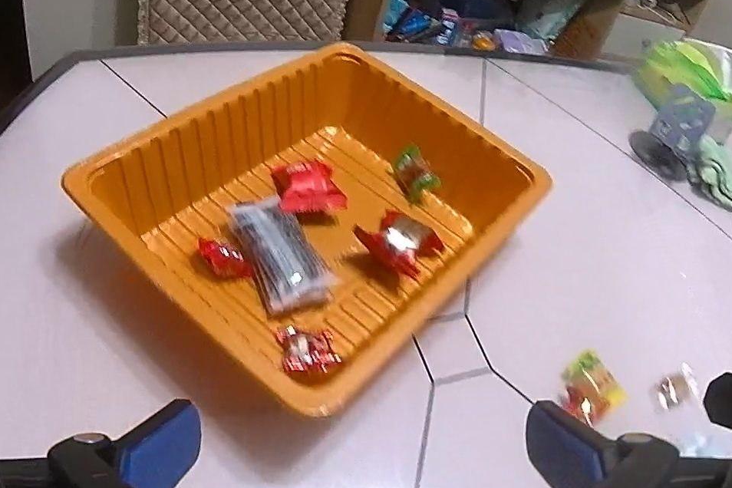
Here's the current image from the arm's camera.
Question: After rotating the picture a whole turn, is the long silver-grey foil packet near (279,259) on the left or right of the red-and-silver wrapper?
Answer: left

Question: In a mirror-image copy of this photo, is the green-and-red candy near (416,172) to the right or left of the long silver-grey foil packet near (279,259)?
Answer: left

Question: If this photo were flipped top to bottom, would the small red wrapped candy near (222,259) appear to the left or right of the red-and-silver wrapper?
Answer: left

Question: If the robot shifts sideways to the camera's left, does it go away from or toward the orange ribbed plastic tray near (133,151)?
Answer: toward

